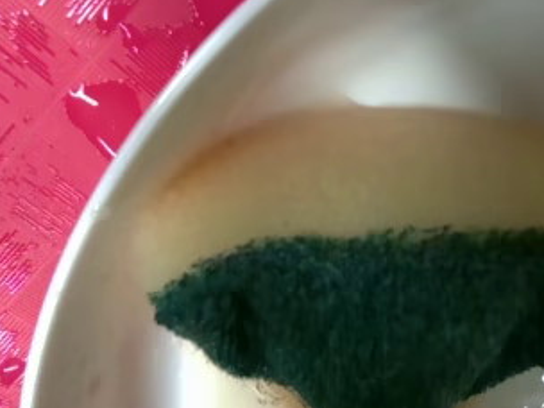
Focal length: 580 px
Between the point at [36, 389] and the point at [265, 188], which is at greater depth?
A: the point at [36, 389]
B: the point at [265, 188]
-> A
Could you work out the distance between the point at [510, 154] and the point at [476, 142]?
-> 5 mm
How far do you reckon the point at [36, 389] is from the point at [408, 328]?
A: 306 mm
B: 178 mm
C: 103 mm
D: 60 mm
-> D
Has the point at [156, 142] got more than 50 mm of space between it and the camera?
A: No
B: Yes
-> B
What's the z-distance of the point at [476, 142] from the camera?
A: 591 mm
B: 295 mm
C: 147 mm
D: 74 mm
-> D
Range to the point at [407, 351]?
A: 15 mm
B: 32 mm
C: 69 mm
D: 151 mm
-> C
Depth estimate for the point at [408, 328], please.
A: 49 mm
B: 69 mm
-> B
